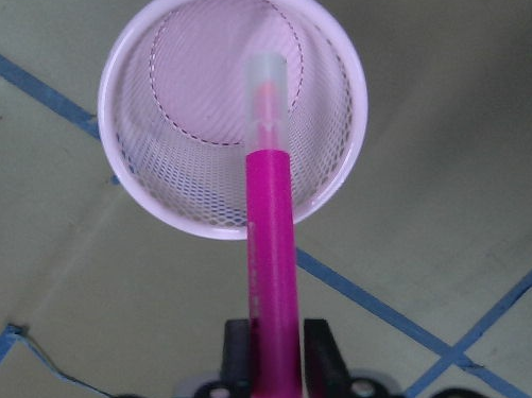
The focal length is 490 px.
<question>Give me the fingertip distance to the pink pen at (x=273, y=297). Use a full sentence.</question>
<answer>From the fingertips, the distance to the pink pen at (x=273, y=297) comes to 2 centimeters.</answer>
